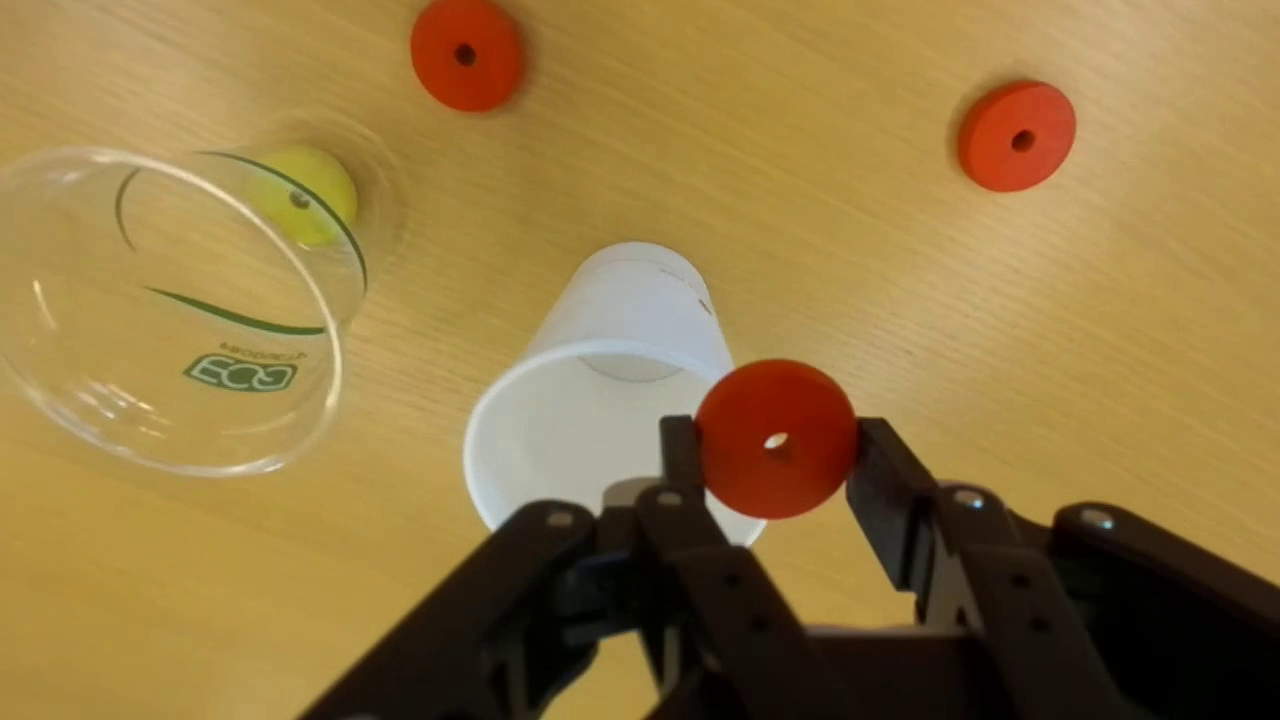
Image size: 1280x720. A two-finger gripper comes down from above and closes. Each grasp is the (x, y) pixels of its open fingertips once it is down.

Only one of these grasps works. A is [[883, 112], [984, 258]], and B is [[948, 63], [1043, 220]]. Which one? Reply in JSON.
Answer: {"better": "B", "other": "misses"}

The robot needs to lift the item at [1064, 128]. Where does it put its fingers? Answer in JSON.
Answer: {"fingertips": [[954, 206], [1076, 55]]}

